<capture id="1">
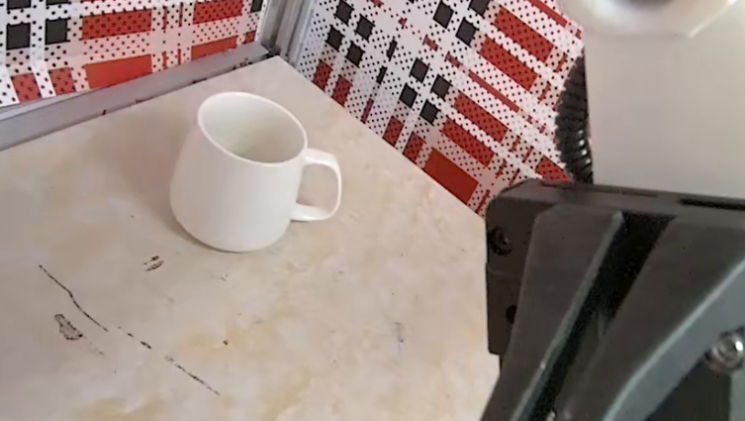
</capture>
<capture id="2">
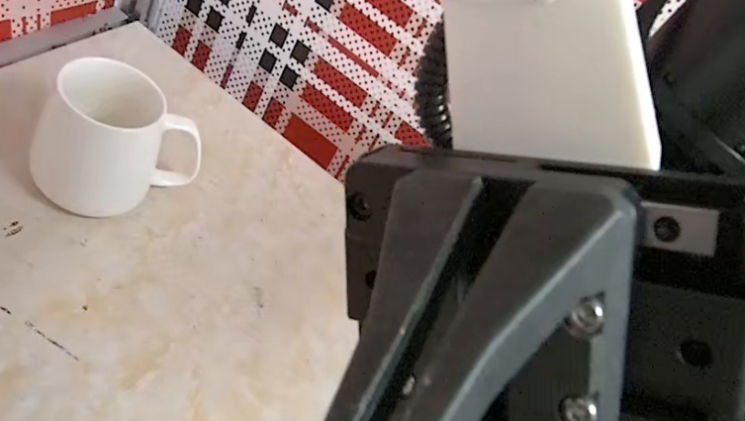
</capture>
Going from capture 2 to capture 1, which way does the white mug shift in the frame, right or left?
right
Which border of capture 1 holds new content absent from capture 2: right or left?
left
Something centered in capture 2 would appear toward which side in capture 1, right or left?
right
